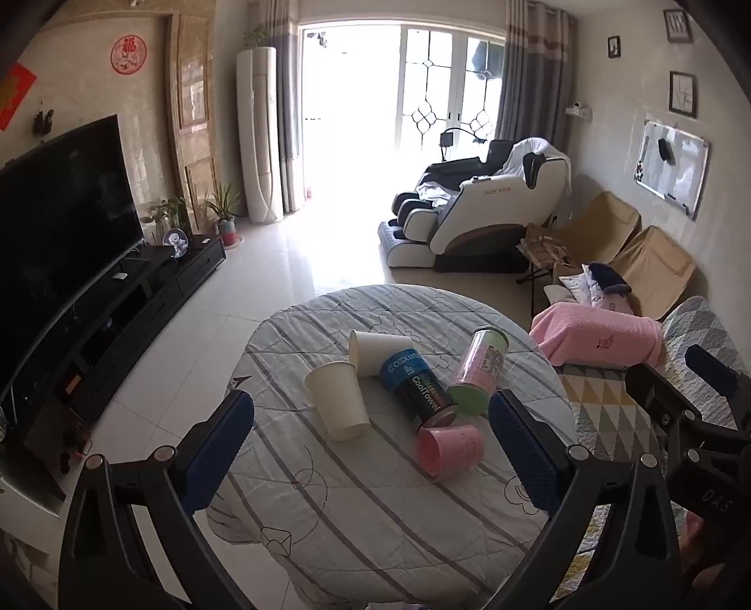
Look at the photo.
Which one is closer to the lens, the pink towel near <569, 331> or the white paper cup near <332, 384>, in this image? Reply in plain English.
Looks like the white paper cup.
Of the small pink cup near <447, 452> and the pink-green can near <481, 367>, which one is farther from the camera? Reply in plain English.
That's the pink-green can.
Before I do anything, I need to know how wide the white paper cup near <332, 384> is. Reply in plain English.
My estimate is 6.0 centimeters.
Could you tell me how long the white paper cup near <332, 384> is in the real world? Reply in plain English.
9.9 centimeters.
